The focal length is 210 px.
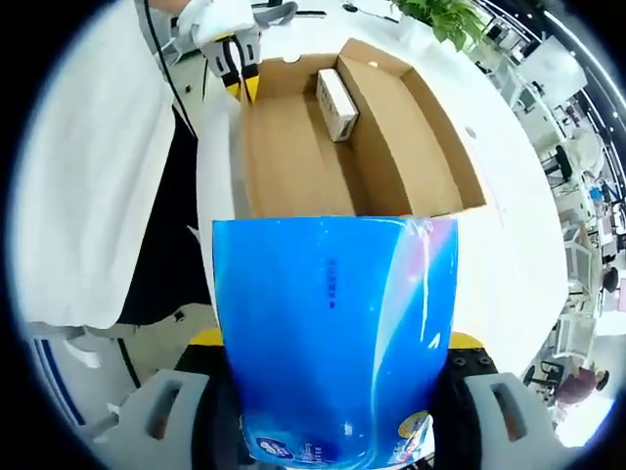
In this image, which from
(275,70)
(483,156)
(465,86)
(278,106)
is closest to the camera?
(275,70)

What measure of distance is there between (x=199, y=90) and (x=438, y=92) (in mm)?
1714

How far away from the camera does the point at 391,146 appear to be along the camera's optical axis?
21.0 cm

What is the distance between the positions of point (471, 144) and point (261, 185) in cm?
47.8

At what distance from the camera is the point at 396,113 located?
0.805ft

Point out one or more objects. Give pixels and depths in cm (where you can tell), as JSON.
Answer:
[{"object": "green plant", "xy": [441, 20]}, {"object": "blue soft pack", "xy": [335, 333], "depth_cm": 6.1}, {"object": "box", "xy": [333, 147], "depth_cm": 29.4}, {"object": "white carton", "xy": [335, 102], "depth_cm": 23.8}]

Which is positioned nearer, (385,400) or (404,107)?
(385,400)

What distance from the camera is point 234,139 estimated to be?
0.906 ft

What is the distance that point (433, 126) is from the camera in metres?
0.285

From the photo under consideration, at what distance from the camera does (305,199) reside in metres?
0.272

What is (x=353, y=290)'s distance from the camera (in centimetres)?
6.2

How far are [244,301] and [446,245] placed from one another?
72mm

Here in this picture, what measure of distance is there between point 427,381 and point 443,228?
2.35 inches

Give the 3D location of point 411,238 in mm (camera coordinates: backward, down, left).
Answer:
(-63, 0, -26)

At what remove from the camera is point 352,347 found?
0.061 meters

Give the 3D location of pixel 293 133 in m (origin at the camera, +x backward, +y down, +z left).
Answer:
(-0.288, -0.164, 0.055)

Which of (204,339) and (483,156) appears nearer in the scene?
(204,339)

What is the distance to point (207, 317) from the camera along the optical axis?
33.32 inches
